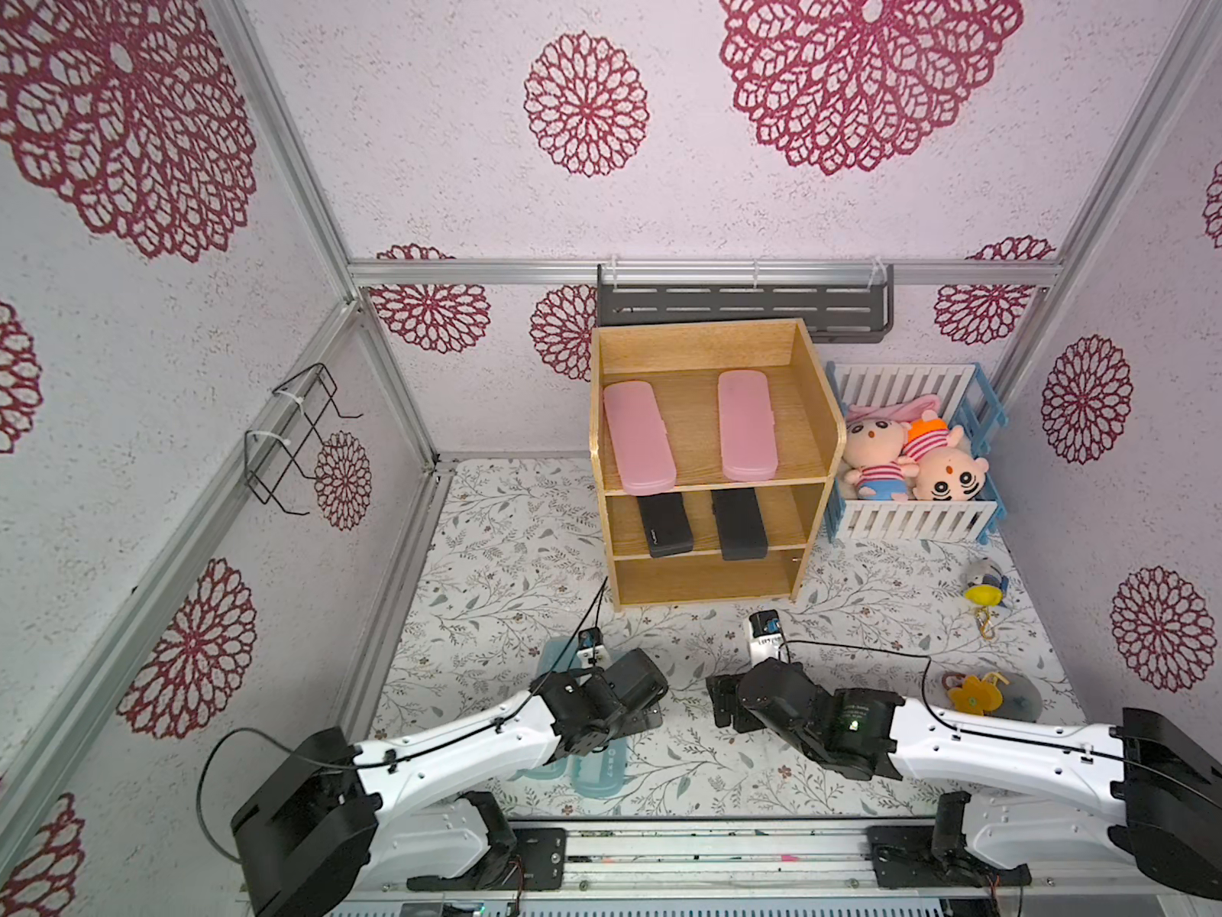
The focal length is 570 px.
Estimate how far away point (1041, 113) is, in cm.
79.8
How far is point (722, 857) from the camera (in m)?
0.77
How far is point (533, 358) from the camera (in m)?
1.10
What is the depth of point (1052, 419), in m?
1.02
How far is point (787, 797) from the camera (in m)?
0.81
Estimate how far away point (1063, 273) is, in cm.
94.3
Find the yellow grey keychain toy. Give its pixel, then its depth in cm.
(987, 592), 97.8 cm
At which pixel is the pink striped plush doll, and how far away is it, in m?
(875, 439), 1.050 m
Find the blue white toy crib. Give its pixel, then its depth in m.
(965, 396), 1.157 m
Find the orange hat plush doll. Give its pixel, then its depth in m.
(932, 456), 1.061 m
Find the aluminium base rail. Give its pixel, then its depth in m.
(758, 858), 0.769 m
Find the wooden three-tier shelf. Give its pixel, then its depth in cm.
(711, 444), 80.2 cm
